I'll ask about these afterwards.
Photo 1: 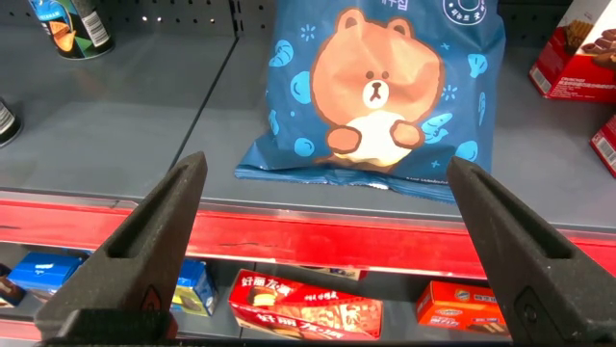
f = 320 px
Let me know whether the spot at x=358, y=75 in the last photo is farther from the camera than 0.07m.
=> Yes.
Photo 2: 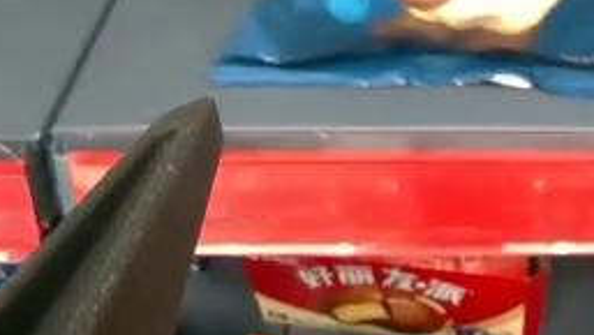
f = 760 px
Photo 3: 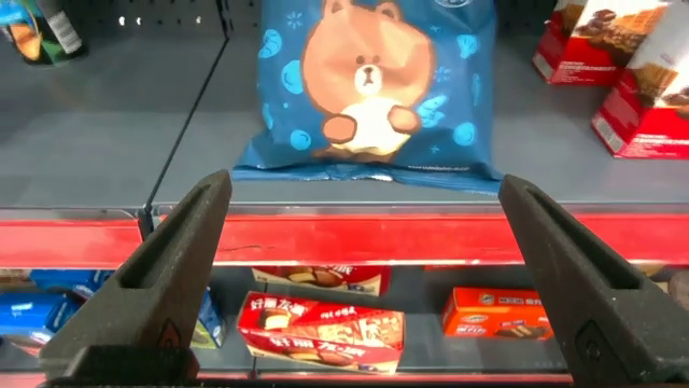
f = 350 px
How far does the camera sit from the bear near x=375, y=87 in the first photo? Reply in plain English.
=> 0.176m from the camera.
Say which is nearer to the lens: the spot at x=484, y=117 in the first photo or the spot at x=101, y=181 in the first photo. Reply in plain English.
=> Pretty sure it's the spot at x=484, y=117 in the first photo.
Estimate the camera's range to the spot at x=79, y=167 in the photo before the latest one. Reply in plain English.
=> The depth is 0.276m.
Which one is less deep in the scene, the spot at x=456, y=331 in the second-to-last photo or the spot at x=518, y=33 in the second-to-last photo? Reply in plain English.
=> The spot at x=518, y=33 in the second-to-last photo is closest.
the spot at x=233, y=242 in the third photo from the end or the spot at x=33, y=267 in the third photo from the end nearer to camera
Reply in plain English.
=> The nearer one is the spot at x=233, y=242 in the third photo from the end.
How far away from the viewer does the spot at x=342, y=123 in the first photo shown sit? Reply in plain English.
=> Roughly 0.186m.
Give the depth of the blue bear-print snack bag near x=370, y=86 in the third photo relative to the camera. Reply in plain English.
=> Estimated at 0.197m.
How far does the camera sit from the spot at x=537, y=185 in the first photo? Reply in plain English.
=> 0.233m from the camera.
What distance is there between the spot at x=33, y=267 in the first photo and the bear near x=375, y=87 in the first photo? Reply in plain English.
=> Close to 0.586m.
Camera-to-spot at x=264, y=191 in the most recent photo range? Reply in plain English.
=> 0.242m.
